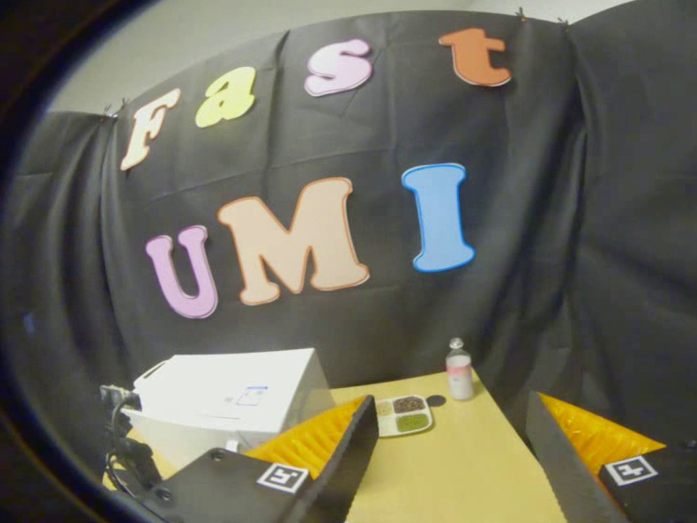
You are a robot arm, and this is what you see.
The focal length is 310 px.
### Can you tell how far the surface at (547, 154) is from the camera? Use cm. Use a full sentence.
The estimated depth of the surface at (547, 154) from the camera is 65 centimeters.

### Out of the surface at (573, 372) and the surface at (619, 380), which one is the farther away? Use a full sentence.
Of the surface at (573, 372) and the surface at (619, 380), the more remote from the camera is the surface at (573, 372).

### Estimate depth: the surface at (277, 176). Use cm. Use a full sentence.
From the lens, the surface at (277, 176) is about 78 centimeters away.

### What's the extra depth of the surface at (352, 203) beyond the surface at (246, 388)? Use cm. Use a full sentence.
The depth of the surface at (352, 203) exceeds that of the surface at (246, 388) by 27 centimeters.

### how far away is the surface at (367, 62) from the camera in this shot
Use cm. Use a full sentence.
From the viewpoint of this photo, the surface at (367, 62) is 72 centimeters away.

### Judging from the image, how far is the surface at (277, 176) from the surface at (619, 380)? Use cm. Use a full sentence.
The segment joining the surface at (277, 176) and the surface at (619, 380) has a length of 117 centimeters.

